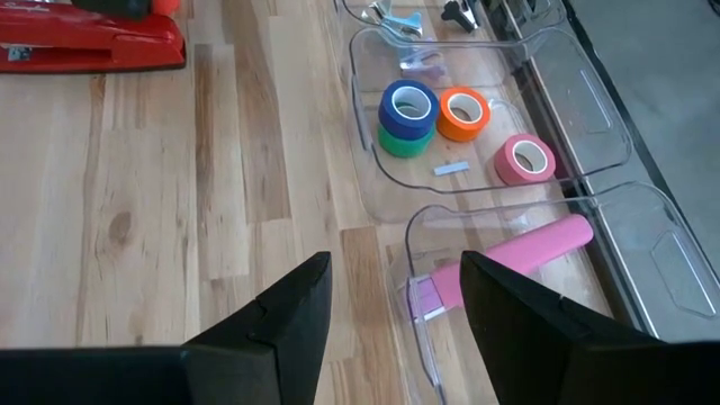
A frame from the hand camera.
**In which direction, leftward or rightward from the camera, would a sideways sweep of the red stapler bring it into contact with the green roll located at <401, 147>?**
Rightward.

**To widen the gap between the red stapler and the green roll located at <401, 147> by nudging only the green roll located at <401, 147>, which side of the green roll located at <401, 147> do you touch, right or left, in the camera's view?**
Left.

**In pixel coordinates where y counts downward from the top row, which of the red stapler or the green roll located at <401, 147> has the smaller y value?**
The red stapler.

